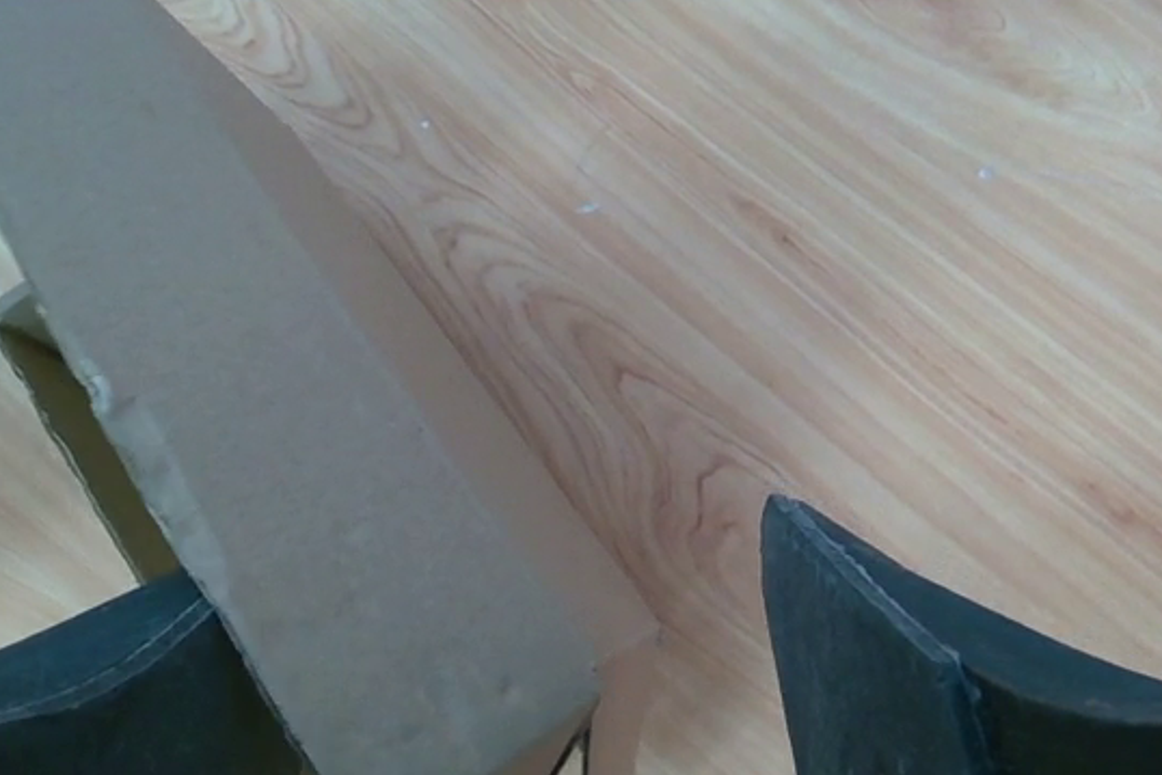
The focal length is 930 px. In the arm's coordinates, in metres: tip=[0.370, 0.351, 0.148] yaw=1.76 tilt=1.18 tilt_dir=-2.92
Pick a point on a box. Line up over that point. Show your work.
Box: at (301, 458)
Going straight down, the gripper lands at: (513, 523)
Gap right in the picture: about -0.018 m
Gap up in the picture: about -0.001 m
Picture right, in the arm's axes = (cos(yaw), sin(yaw)) = (cos(1.76), sin(1.76)) = (-0.188, 0.982)
Picture up, in the arm's axes = (-sin(yaw), cos(yaw)) = (-0.982, -0.188)
Move = gap right * picture right + gap up * picture up = -0.018 * (-0.188, 0.982) + (-0.001) * (-0.982, -0.188) = (0.004, -0.017) m
Goal = tip + move = (0.370, 0.351) + (0.004, -0.017) = (0.374, 0.334) m
Length of the move = sqrt(0.004^2 + (-0.017)^2) = 0.017 m
Lined up before the move (within 0.02 m)? 0.017 < 0.02, so yes
